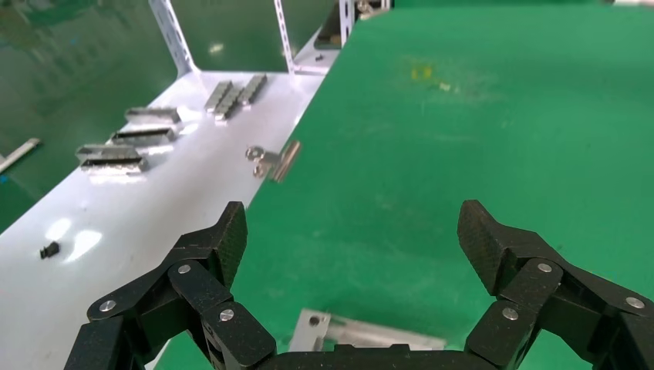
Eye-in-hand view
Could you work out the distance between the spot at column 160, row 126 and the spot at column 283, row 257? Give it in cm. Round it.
57 centimeters
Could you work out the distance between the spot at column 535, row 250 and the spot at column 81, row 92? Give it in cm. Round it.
291 centimeters
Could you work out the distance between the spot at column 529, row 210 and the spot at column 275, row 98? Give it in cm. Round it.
61 centimeters
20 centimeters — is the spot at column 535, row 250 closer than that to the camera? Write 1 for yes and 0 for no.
1
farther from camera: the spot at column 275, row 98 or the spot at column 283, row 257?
The spot at column 275, row 98
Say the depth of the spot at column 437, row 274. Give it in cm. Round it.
31 centimeters
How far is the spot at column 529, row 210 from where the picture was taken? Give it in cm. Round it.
35 centimeters
